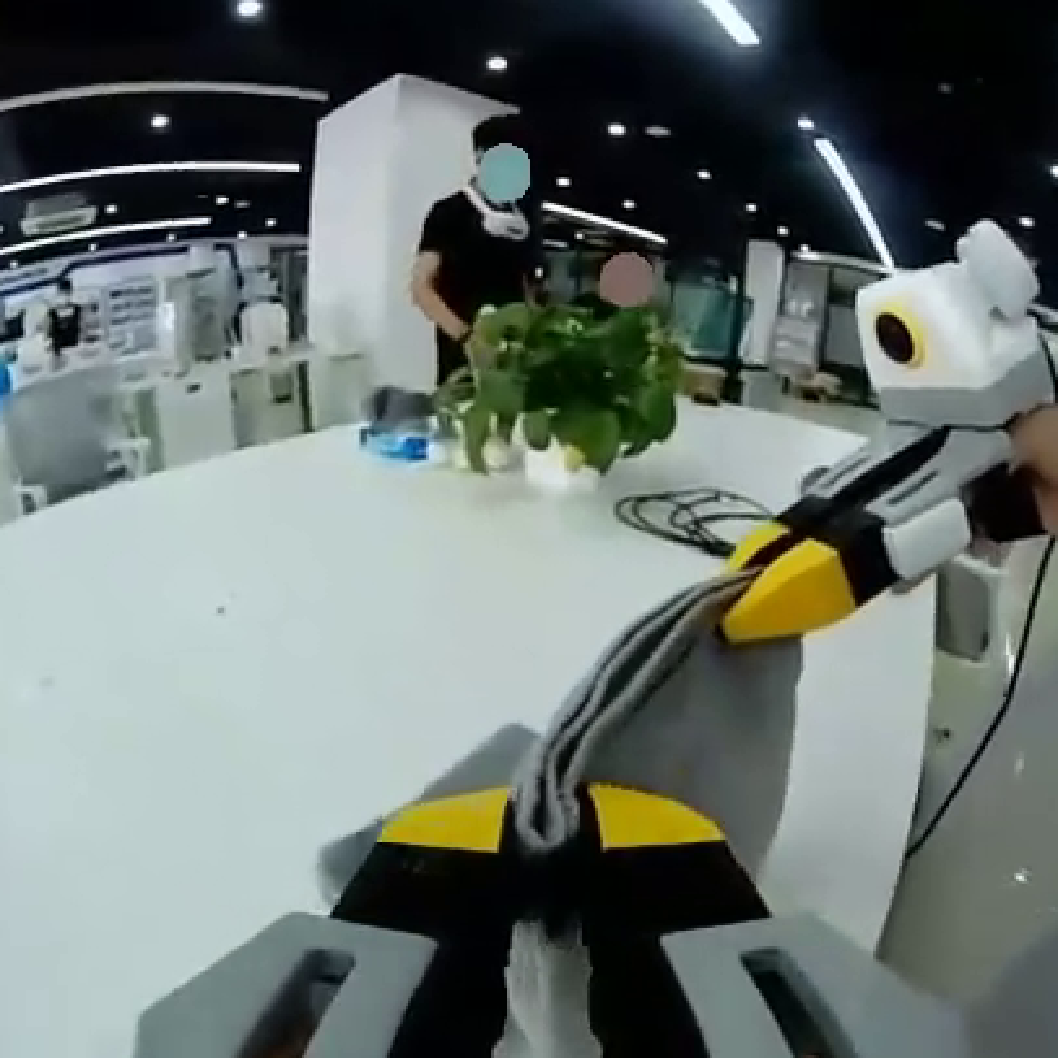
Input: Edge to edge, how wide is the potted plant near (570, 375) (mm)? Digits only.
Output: 238
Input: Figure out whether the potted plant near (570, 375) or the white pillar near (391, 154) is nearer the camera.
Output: potted plant
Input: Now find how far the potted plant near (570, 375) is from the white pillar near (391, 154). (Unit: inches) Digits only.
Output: 120.3
